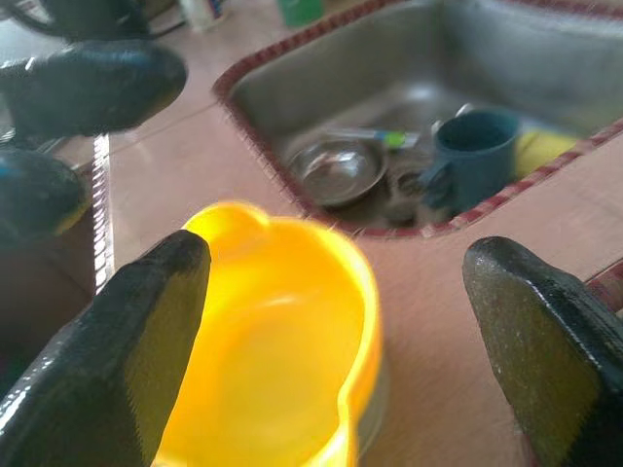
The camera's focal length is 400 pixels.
**Question:** What's the camera's distance to the bowl at (274, 341)? Tell me briefly.
**Answer:** The bowl at (274, 341) is at a depth of 19.3 centimeters.

**Question:** What's the camera's distance to the point at (598, 287)? Tell me briefly.
**Answer:** The point at (598, 287) is at a depth of 18.2 centimeters.

**Question:** What's the camera's distance to the point at (442, 105)? Tell me briefly.
**Answer:** The point at (442, 105) is at a depth of 57.8 centimeters.

**Question:** What's the camera's distance to the point at (227, 161)? Tell me briefly.
**Answer:** The point at (227, 161) is at a depth of 35.1 centimeters.

**Question:** What's the camera's distance to the point at (426, 407)? Tell me briefly.
**Answer:** The point at (426, 407) is at a depth of 16.7 centimeters.

**Question:** What's the camera's distance to the point at (112, 252)? Tell me briefly.
**Answer:** The point at (112, 252) is at a depth of 30.8 centimeters.

